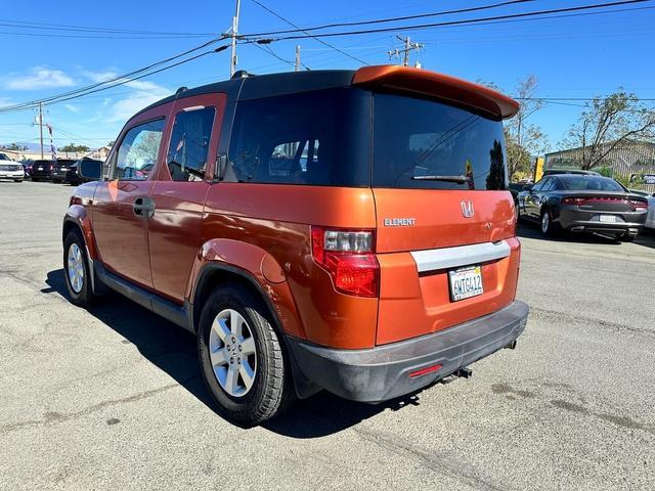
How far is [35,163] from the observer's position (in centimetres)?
3694

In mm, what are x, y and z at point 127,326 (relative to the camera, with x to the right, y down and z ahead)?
(-1907, 775, 4668)

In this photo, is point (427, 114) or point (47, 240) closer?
point (427, 114)

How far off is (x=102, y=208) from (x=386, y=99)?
124 inches

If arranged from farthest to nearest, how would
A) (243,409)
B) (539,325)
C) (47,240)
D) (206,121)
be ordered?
(47,240) > (539,325) > (206,121) > (243,409)

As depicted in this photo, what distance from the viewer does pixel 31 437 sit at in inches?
109

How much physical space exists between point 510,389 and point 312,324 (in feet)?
6.12

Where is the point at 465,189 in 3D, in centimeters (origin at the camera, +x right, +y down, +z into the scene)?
(84, -34, 299)

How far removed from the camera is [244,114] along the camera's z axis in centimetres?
305

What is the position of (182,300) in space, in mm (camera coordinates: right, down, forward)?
(-1023, 387, 3461)

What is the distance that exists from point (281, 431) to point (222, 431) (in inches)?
13.7

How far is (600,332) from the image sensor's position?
4.77 meters

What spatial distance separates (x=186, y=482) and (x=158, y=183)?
7.16ft

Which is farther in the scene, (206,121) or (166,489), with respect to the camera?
(206,121)

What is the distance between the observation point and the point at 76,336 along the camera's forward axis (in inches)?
173

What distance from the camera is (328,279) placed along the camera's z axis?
7.66 ft

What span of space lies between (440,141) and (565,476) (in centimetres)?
190

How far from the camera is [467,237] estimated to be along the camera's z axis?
2910mm

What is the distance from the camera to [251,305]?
274 cm

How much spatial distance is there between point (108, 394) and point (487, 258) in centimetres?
264

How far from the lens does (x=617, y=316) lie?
5340 millimetres

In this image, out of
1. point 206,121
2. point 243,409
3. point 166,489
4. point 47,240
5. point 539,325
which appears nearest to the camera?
point 166,489

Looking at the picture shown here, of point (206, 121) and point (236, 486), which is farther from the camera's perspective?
point (206, 121)
